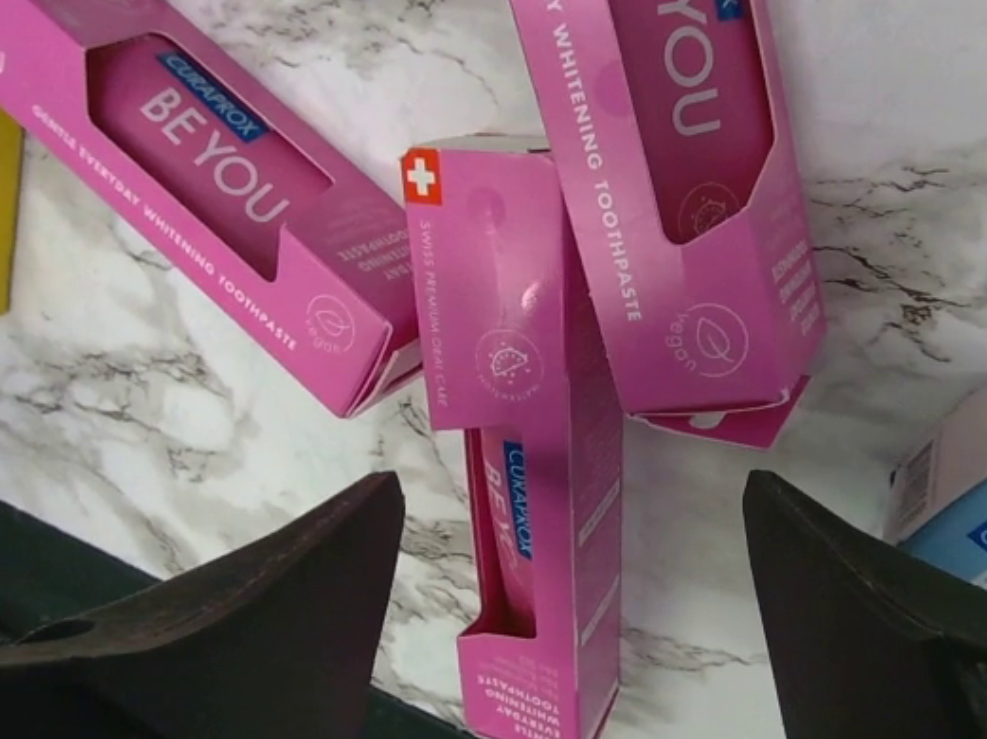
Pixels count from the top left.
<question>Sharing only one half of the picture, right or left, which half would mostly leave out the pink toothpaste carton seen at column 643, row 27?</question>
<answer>left</answer>
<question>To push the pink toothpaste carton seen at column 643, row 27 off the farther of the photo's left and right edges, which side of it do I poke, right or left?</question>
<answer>right</answer>
